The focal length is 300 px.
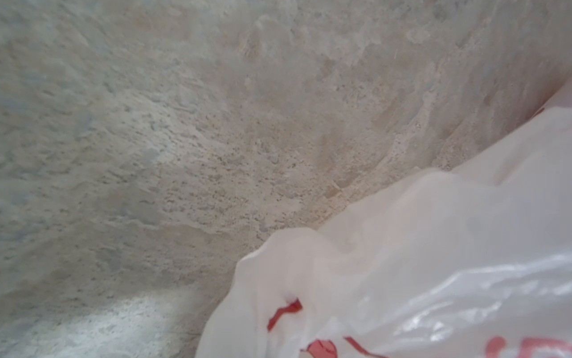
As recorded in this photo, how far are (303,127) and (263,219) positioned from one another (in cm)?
3.7

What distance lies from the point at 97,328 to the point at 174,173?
0.053m

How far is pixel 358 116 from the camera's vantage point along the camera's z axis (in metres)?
0.133

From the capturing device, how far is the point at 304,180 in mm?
125

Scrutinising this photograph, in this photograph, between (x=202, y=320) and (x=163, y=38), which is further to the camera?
(x=202, y=320)

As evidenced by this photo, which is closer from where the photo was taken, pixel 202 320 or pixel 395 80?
pixel 202 320

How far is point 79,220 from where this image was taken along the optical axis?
81 mm

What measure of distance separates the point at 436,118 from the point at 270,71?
0.108 m

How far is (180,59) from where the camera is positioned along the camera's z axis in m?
0.085

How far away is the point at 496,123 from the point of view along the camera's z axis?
0.687 feet

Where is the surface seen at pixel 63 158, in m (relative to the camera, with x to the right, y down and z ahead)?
(-0.059, -0.005, 0.075)

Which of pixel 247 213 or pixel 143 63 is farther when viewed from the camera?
pixel 247 213

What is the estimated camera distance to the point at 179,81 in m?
0.086

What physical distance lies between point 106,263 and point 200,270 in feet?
0.104

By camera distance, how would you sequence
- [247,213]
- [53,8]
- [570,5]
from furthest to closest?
[570,5], [247,213], [53,8]

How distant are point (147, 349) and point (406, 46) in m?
0.156

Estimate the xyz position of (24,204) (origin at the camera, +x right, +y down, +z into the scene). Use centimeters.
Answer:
(-6.8, 0.6, 7.2)

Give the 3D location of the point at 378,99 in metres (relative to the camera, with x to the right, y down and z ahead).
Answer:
(0.040, -0.033, 0.137)

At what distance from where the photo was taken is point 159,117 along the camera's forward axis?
8.6 centimetres

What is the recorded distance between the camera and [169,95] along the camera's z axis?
3.38 inches

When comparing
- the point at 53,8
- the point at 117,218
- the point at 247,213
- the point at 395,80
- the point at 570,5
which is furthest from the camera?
the point at 570,5

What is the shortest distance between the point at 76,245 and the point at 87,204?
0.012 m

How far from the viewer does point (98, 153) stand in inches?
3.11
